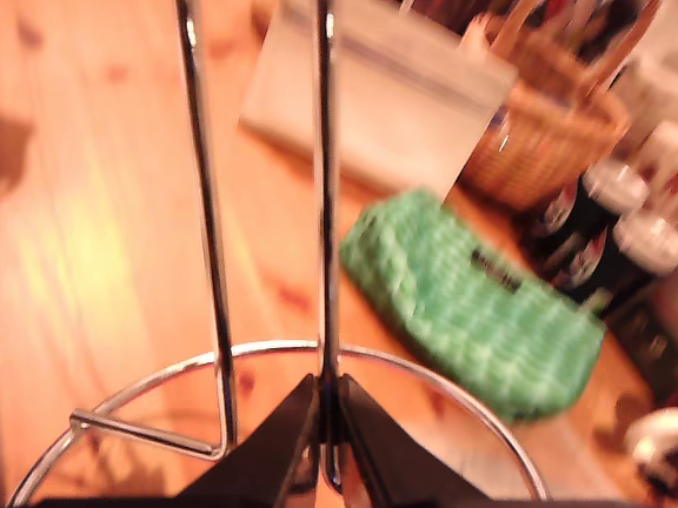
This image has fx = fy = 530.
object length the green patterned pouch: 213 mm.
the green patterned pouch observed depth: 439 mm.
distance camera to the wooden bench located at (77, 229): 382 mm.
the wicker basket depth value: 512 mm.
